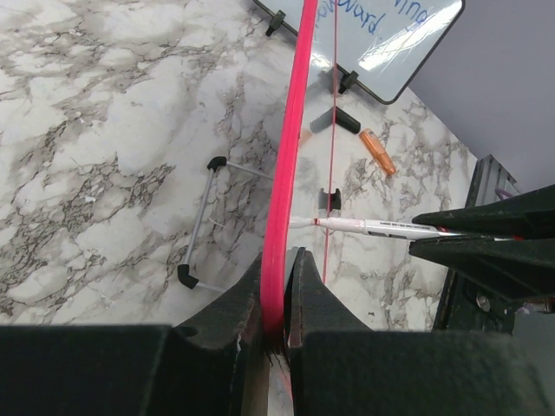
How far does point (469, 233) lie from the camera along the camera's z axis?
0.221 m

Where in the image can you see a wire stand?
(197, 221)

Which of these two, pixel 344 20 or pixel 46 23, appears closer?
pixel 46 23

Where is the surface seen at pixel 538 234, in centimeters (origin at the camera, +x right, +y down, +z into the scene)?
(15.4, 1.6, 20.9)

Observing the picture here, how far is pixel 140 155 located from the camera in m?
0.393

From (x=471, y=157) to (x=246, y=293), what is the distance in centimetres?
81.4

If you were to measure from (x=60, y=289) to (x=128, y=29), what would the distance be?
32.4 centimetres

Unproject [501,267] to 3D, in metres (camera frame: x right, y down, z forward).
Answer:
(0.133, 0.035, 0.213)

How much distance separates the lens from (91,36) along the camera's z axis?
1.412 ft

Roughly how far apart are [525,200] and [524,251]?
0.030 m

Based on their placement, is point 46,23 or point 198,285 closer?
point 198,285

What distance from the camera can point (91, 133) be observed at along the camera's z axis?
1.240 feet

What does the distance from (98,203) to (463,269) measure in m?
0.308

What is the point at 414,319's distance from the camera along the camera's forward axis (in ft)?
1.575

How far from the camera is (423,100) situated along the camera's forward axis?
32.17 inches

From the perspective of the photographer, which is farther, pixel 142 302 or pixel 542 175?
pixel 542 175

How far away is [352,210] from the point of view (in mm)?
516

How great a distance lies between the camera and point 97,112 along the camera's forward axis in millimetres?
391
